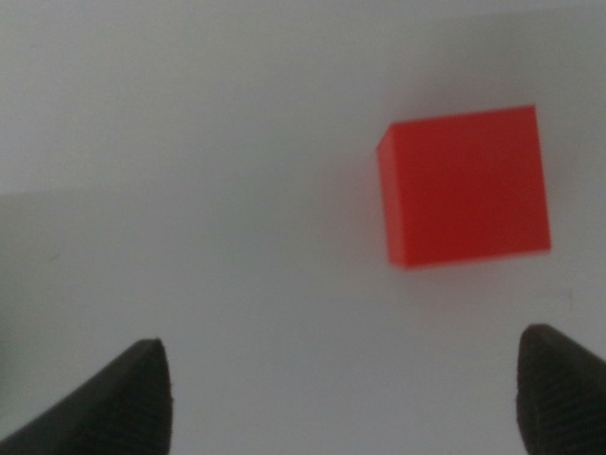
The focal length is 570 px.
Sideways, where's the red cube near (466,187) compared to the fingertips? 1.7in right
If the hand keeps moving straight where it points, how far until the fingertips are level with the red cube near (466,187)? roughly 3.6in
